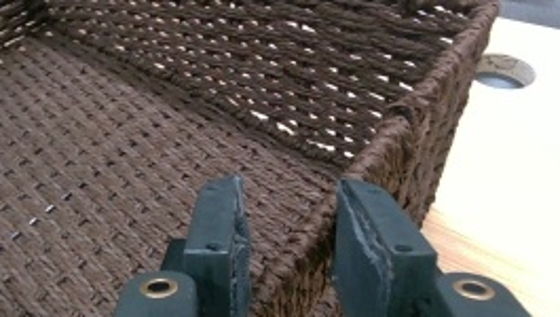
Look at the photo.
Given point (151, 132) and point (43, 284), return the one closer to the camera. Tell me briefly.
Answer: Point (43, 284) is nearer the lens.
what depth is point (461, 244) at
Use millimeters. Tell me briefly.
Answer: Approximately 249 mm.
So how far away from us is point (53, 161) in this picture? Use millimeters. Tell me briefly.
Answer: Roughly 281 mm from the viewpoint.
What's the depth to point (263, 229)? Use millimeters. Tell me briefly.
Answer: 239 mm from the camera.
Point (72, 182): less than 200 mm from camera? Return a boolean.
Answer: False
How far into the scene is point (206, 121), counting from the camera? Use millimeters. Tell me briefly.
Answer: Maybe 301 mm.
